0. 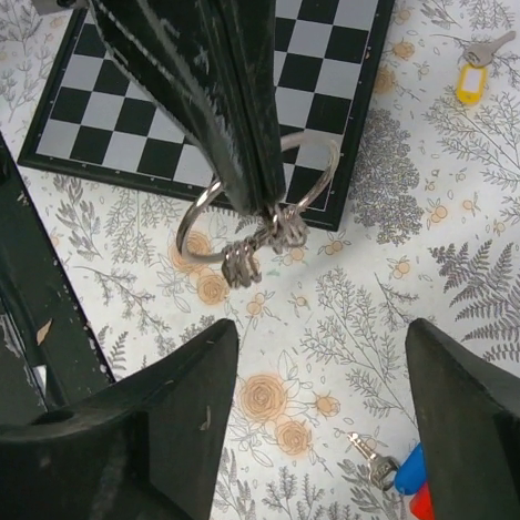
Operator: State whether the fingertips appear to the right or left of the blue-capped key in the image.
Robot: Left
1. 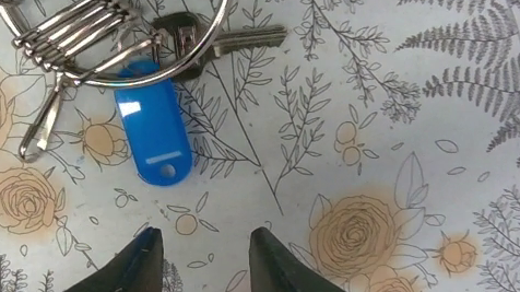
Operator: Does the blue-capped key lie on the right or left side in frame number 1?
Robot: Left
